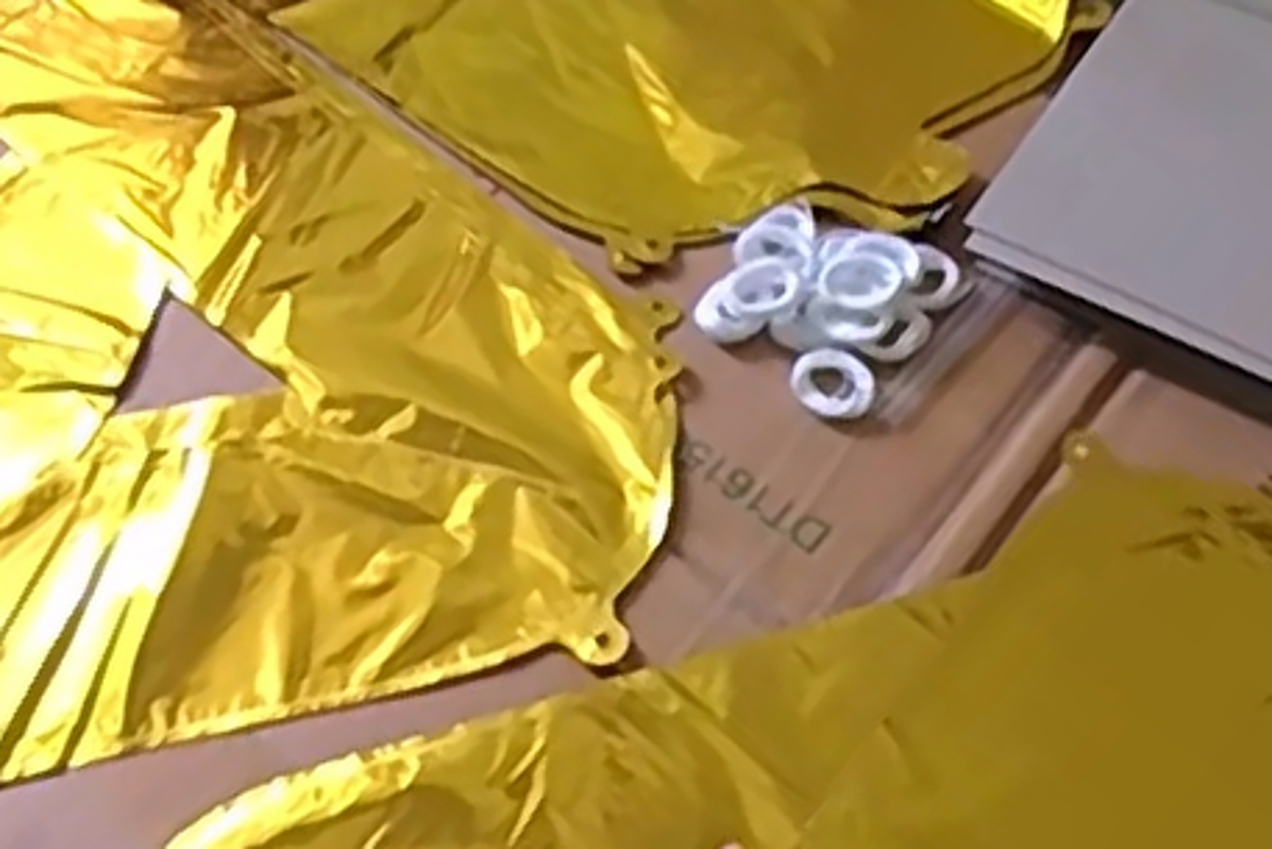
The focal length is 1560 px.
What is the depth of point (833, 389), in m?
0.52
